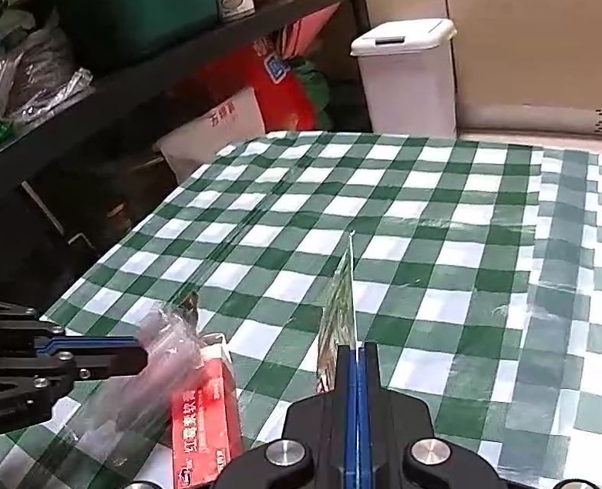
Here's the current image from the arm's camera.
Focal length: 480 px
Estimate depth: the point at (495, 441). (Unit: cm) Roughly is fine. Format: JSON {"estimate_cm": 22}
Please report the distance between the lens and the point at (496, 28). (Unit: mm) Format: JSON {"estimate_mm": 1016}
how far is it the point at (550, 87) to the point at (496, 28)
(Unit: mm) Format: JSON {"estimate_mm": 209}
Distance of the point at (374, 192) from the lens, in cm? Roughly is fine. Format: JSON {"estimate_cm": 46}
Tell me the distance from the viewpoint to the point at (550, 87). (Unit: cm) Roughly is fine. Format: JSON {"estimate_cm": 105}
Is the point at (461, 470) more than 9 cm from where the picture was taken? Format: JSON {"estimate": false}
